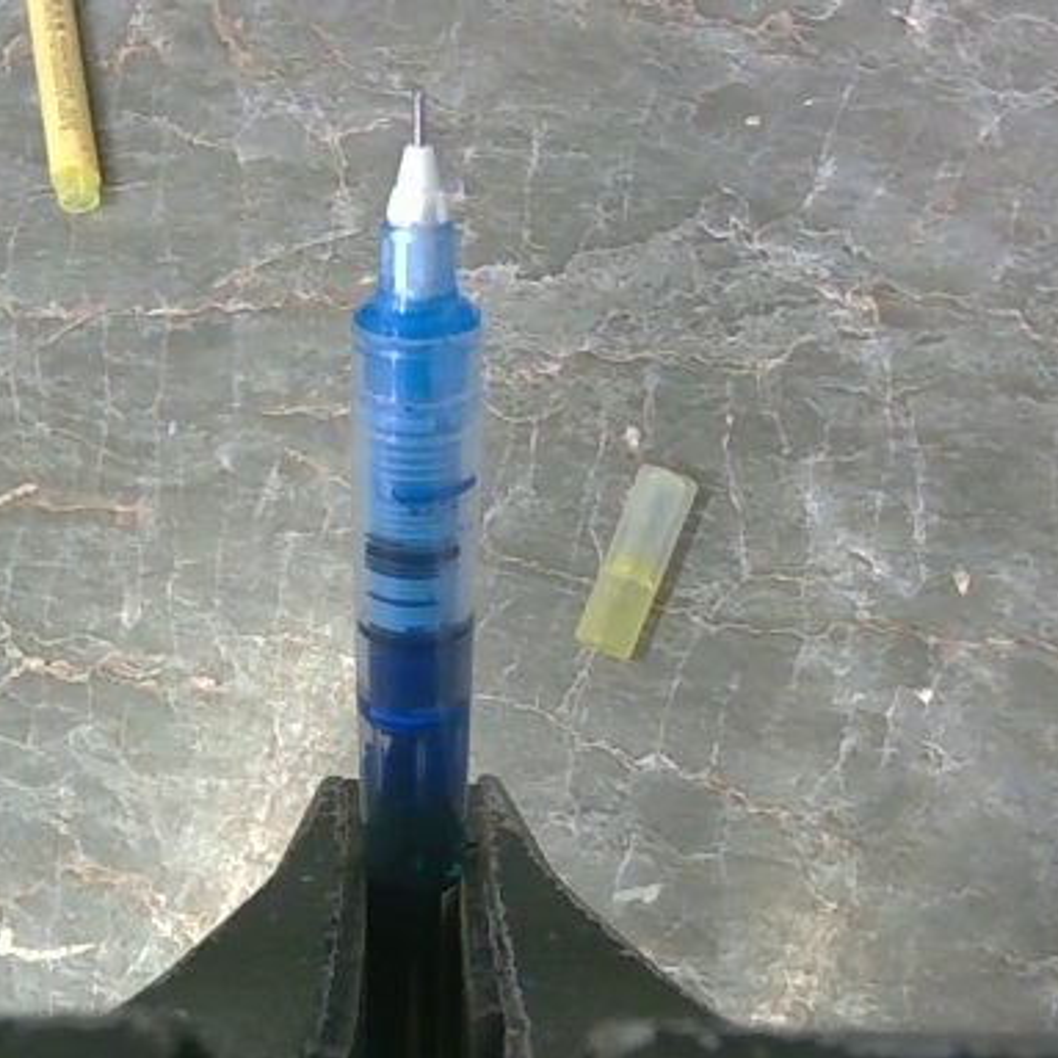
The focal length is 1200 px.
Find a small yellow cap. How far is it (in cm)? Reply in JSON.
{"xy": [636, 562], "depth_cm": 24.6}
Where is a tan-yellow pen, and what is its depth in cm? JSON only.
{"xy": [64, 95], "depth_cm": 28.3}
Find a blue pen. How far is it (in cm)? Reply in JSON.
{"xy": [415, 468], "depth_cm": 8.8}
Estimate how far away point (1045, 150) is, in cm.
24.4
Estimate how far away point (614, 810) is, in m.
0.25
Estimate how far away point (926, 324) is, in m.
0.24
